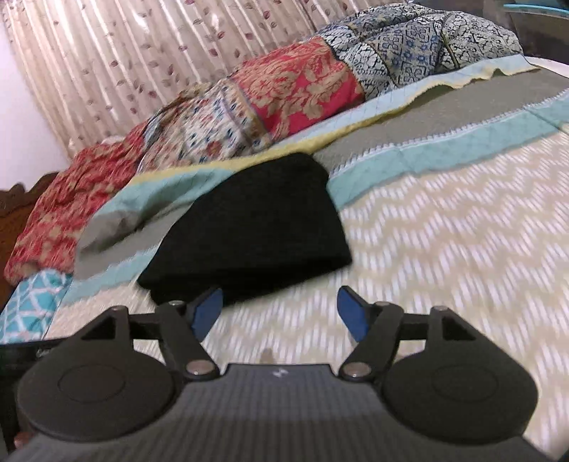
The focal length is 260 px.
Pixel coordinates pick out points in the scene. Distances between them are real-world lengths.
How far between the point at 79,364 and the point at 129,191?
2.429 feet

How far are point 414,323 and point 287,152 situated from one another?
0.44 m

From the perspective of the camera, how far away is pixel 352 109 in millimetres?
483

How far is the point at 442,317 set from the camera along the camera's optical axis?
0.248ft

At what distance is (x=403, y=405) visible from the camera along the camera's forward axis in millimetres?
40

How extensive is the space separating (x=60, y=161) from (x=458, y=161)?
5.432 ft

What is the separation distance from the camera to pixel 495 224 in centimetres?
16.1

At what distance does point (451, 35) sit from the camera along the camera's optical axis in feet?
1.30

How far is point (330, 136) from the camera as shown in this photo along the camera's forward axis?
1.452 ft

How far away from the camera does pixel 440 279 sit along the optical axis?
0.16 meters

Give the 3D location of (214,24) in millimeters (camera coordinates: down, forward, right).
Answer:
(-894, 891, -274)

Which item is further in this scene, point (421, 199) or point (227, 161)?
point (227, 161)

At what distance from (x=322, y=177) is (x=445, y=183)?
0.516 feet

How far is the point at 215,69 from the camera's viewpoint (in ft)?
3.33

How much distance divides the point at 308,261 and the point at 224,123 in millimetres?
429

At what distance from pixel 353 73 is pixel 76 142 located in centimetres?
148.4

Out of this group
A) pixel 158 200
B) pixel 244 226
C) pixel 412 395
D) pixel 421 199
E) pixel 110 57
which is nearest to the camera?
pixel 412 395

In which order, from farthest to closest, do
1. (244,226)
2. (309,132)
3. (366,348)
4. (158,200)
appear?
1. (158,200)
2. (309,132)
3. (244,226)
4. (366,348)

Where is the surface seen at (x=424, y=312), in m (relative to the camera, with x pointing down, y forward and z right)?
(0.056, 0.149, 0.096)

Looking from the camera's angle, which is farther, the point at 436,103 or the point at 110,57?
the point at 110,57

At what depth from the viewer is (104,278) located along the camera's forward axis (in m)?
0.53

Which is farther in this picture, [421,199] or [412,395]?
[421,199]

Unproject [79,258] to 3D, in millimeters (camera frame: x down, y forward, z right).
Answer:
(100, 680, -640)
